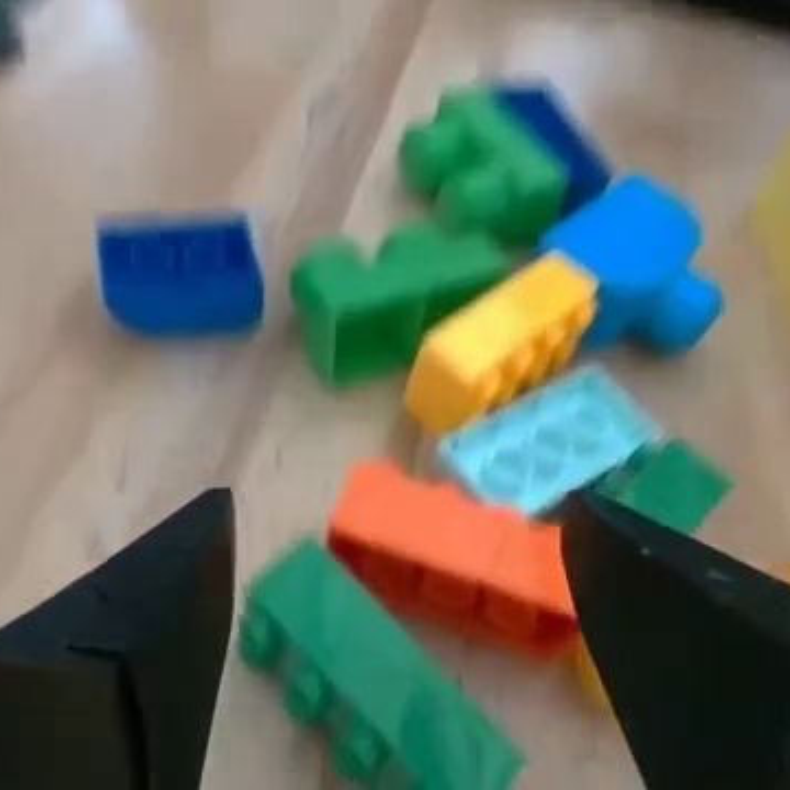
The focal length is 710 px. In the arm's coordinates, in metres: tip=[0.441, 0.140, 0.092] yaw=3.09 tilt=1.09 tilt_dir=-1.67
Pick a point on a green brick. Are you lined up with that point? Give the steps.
Green brick: pixel (369, 661)
Where the gripper would land if lowered straight down: (368, 644)
Error right in the image: about 0.000 m
Error up in the image: about -0.003 m
Image right, in the arm's axes = (cos(yaw), sin(yaw)) = (cos(3.09), sin(3.09)) = (-0.999, 0.052)
Image up, in the arm's axes = (-sin(yaw), cos(yaw)) = (-0.052, -0.999)
Move = error right * image right + error up * image up = 0.000 * (-0.999, 0.052) + (-0.003) * (-0.052, -0.999) = (0.000, 0.003) m
Target = tip + move = (0.441, 0.140) + (0.000, 0.003) = (0.441, 0.143) m
Distance to move = sqrt(0.000^2 + 0.003^2) = 0.003 m
Lined up (within 0.02 m)? 0.003 < 0.02, so yes
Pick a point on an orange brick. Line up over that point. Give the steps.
Orange brick: pixel (444, 551)
Where the gripper would land if lowered straight down: (368, 644)
Error right in the image: about 0.018 m
Error up in the image: about 0.022 m
Image right, in the arm's axes = (cos(yaw), sin(yaw)) = (cos(3.09), sin(3.09)) = (-0.999, 0.052)
Image up, in the arm's axes = (-sin(yaw), cos(yaw)) = (-0.052, -0.999)
Move = error right * image right + error up * image up = 0.018 * (-0.999, 0.052) + 0.022 * (-0.052, -0.999) = (-0.019, -0.021) m
Target = tip + move = (0.441, 0.140) + (-0.019, -0.021) = (0.422, 0.119) m
Distance to move = sqrt((-0.019)^2 + (-0.021)^2) = 0.028 m
Lined up before moving (within 0.02 m)? 0.028 >= 0.02, so no
